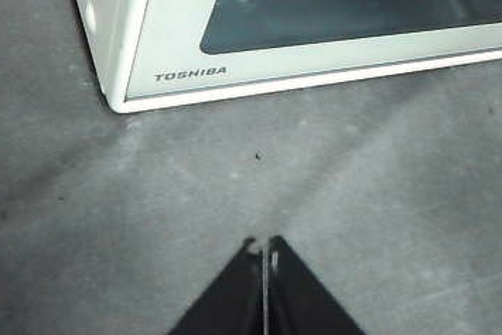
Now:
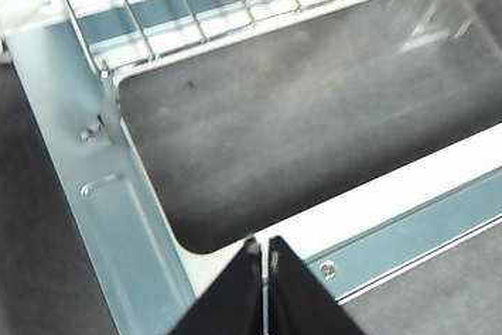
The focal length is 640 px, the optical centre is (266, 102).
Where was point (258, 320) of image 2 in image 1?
on the gripper
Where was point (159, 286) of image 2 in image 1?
hidden
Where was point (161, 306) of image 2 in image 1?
hidden
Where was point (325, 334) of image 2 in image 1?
on the gripper
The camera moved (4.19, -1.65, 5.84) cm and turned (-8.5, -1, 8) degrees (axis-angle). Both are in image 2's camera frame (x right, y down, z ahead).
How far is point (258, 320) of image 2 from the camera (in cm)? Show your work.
Match in image 1: it moves with the camera, so can't triangulate
Depth ~ 9.5 cm
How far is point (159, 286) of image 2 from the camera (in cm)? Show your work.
Match in image 1: hidden, so can't triangulate
Depth ~ 24.7 cm
